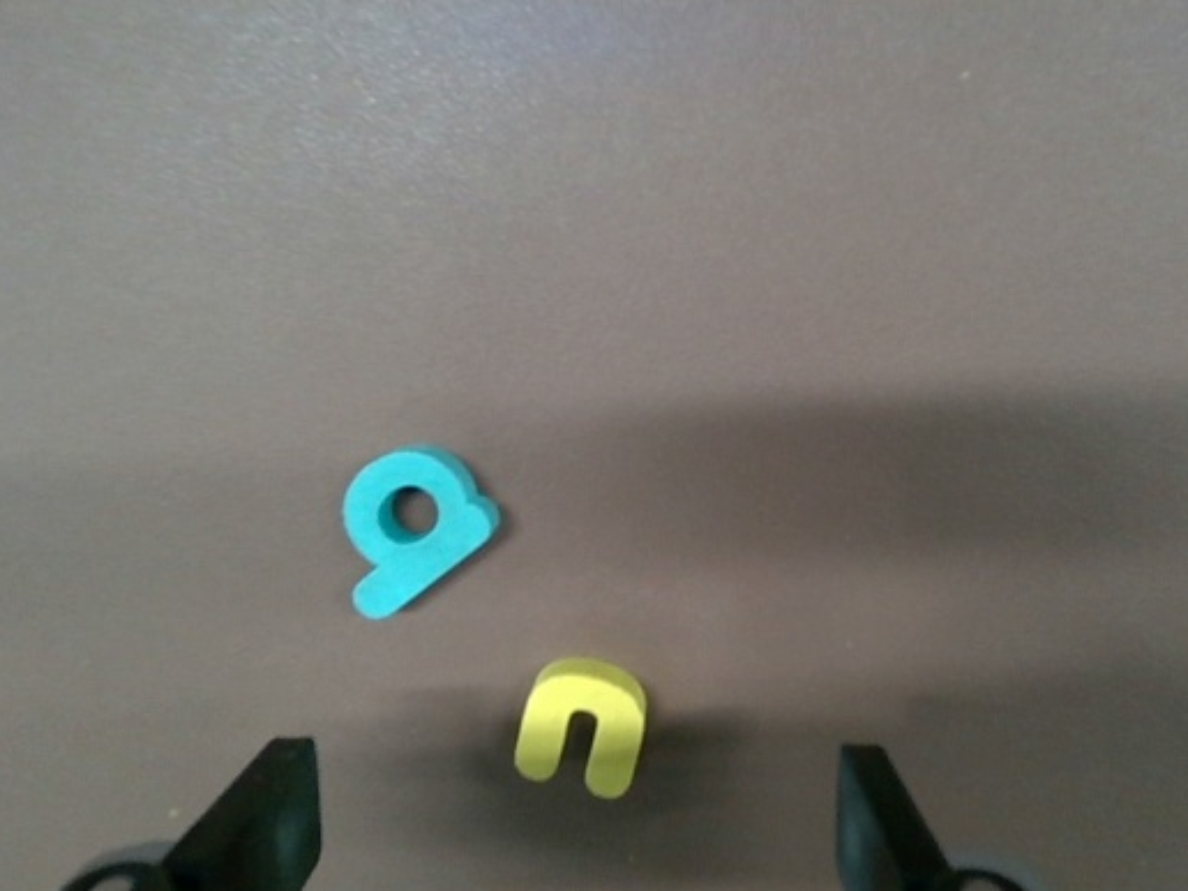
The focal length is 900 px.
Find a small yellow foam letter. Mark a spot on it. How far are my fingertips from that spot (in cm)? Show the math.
Where the fingertips would meet: pixel (586, 765), depth ~ 16.4 cm
Small yellow foam letter: pixel (570, 689), depth ~ 16.9 cm
Forward = object depth - fingertip depth = 16.9 - 16.4 = 0.5 cm
Right of the fingertips ~ -0.3 cm
Down from the fingertips ~ -1.3 cm
Straight-line distance = sqrt(forward**2 + right**2 + down**2) = sqrt(0.5**2 + (-0.3)**2 + (-1.3)**2) = 1.4 cm
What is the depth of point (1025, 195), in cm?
15.4
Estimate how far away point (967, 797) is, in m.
0.177
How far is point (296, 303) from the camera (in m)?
0.167
